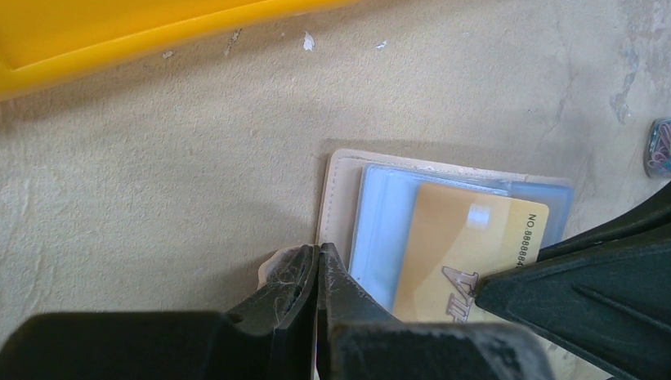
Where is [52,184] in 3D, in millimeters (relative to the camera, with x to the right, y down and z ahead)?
(-87, -2, 107)

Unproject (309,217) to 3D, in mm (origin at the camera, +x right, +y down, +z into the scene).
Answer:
(-11, 12, 152)

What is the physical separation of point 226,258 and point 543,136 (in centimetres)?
21.0

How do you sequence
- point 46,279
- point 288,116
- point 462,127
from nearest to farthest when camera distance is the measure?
1. point 46,279
2. point 288,116
3. point 462,127

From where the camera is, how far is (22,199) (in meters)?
0.104

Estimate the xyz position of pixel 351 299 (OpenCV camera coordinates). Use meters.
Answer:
(0.004, 0.027, 0.085)

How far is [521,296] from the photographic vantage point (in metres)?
0.139

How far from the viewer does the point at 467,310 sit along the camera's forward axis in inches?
6.00

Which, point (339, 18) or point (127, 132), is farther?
point (339, 18)

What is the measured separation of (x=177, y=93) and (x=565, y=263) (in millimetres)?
156

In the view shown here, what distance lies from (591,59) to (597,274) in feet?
0.616

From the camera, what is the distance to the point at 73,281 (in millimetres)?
112

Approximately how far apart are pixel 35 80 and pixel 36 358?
7.2 cm

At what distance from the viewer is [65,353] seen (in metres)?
0.030

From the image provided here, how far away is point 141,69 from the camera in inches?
4.53

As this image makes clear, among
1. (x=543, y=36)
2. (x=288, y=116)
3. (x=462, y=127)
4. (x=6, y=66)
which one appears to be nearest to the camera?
(x=6, y=66)

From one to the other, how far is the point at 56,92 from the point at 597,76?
0.315 metres

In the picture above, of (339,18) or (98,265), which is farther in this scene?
(339,18)

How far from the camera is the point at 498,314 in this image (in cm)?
14.3

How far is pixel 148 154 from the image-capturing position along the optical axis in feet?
0.389

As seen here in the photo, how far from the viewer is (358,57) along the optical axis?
0.154 metres

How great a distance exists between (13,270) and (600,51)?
0.346 m

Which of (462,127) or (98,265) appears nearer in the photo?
(98,265)
